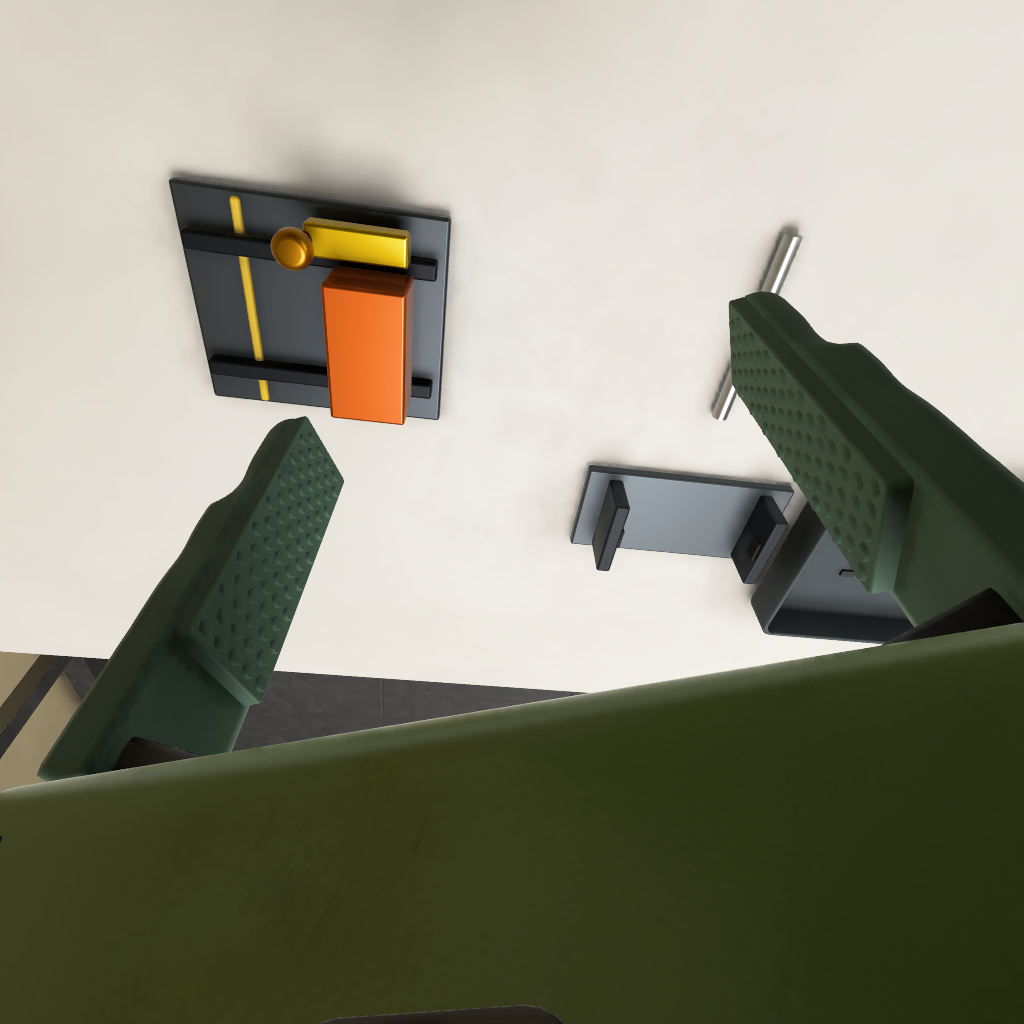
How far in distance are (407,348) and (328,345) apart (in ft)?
0.127

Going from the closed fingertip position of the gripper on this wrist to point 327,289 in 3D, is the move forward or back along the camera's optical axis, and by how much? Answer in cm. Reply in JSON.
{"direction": "forward", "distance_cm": 12.3}

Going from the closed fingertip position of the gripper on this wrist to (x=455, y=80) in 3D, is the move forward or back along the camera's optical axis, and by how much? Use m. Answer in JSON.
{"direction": "forward", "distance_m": 0.121}

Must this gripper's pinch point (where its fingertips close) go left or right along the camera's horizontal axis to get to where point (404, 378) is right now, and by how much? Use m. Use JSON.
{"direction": "left", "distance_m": 0.057}

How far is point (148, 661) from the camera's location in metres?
0.088

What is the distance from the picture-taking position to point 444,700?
1.852 meters

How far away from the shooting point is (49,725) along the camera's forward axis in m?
1.534

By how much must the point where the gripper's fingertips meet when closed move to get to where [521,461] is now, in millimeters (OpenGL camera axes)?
(6, 7, -255)

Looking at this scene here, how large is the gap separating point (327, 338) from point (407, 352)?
3.9 centimetres

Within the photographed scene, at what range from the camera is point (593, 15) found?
0.821ft

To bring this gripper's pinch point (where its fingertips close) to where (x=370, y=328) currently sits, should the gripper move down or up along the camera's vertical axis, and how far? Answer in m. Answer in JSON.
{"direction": "up", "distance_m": 0.061}

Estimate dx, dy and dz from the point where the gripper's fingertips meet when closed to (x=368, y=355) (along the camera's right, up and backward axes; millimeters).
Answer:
(-73, 51, -144)

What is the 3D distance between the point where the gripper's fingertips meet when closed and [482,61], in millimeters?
212

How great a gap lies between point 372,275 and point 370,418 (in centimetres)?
7.2

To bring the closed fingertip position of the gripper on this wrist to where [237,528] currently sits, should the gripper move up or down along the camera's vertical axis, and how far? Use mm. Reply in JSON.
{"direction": "down", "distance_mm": 31}

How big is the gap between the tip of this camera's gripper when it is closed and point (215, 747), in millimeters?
97

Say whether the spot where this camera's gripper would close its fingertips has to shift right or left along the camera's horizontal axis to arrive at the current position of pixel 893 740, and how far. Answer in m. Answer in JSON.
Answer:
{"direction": "right", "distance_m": 0.025}

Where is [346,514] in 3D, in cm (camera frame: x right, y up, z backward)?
(-12.4, -0.2, -42.7)

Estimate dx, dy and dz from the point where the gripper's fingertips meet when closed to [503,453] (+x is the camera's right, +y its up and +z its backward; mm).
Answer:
(-7, 12, -250)

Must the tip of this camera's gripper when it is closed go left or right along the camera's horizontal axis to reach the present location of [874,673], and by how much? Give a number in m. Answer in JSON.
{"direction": "right", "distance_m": 0.027}
